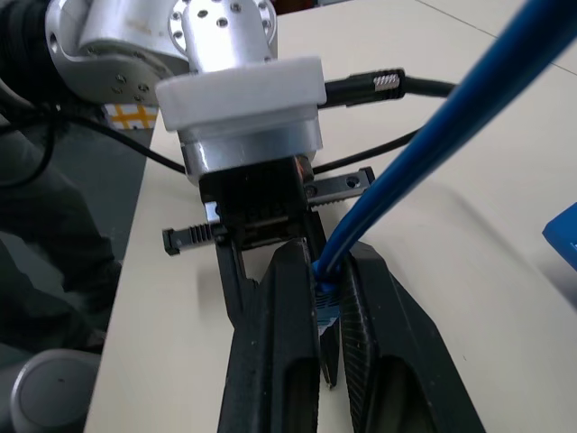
### Does the camera see the point at (225, 144) at a greater distance than the point at (480, 23)?
no

### Estimate depth: the point at (269, 133). I need it in centimeters. Digits only.
11.1

### Can you see whether the point at (396, 244) or the point at (90, 281) is farther from the camera?
point at (90, 281)

### I want to know how far the point at (396, 244) is from the point at (205, 120). I need it in centimeters. Digits only.
14.0

### please estimate depth for the point at (148, 96)
I need it in centimeters. Digits only.
18.6

### How far away does the point at (205, 120) sit from the point where this was shot? I need it in centimeters. Digits only.
10.5

### Judging from the image, how far is the point at (480, 23) from the point at (148, 96)? I need it in centimeters. Digits only.
40.5

### Estimate the real-world distance between the point at (90, 281) and the point at (269, 133). I need it in centimeters. Digits only.
89.9

